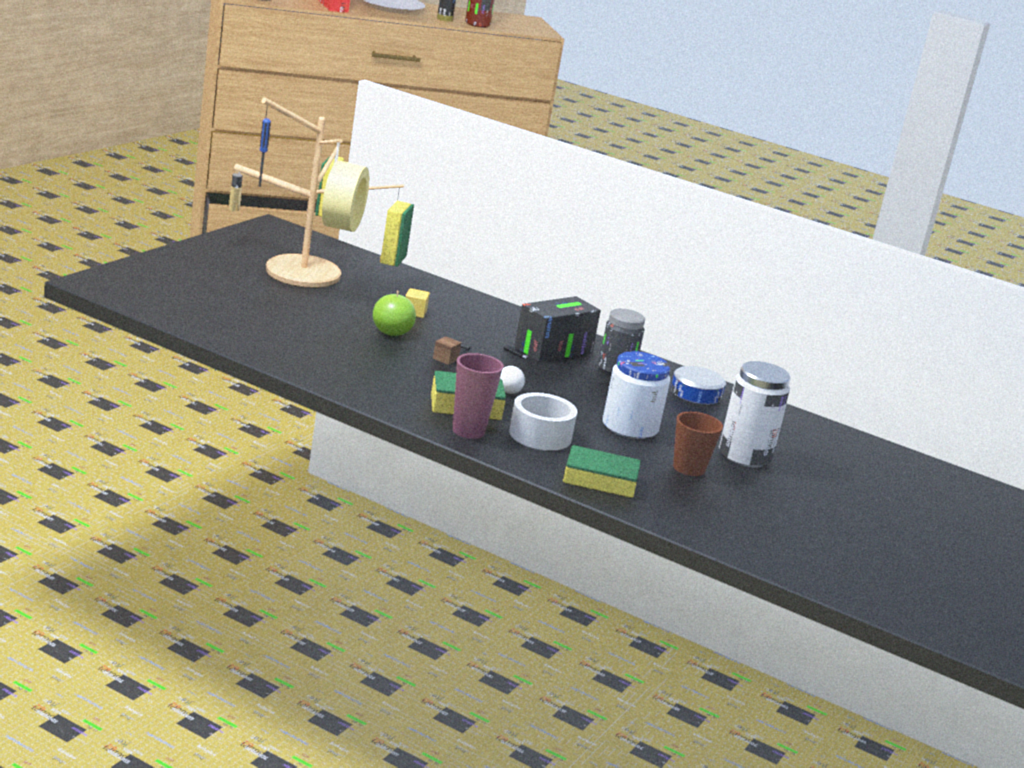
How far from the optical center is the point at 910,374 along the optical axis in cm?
288.9

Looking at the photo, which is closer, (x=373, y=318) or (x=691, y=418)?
(x=691, y=418)

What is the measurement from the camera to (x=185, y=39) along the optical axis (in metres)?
5.681

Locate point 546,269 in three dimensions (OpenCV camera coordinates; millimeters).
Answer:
(67, -223, 3200)

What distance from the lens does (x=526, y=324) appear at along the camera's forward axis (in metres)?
2.715

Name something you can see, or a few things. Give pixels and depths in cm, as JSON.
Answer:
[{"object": "battery", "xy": [235, 192], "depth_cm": 289.2}, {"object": "block", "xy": [418, 301], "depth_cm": 278.7}]

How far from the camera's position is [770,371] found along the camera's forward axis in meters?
2.445

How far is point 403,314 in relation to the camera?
267.1cm

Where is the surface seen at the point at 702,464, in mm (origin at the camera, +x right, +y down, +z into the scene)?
(278, 118, 2402)

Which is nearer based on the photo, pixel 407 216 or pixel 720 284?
pixel 407 216

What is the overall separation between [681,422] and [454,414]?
0.334 meters

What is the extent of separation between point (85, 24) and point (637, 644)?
3.071 metres

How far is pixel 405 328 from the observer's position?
268.3cm

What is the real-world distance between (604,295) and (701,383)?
1.801 feet

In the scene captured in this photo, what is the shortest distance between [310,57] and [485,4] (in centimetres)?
47.3

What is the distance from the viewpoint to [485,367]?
7.907ft

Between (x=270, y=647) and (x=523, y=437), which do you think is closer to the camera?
(x=523, y=437)

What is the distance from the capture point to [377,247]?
11.113 ft
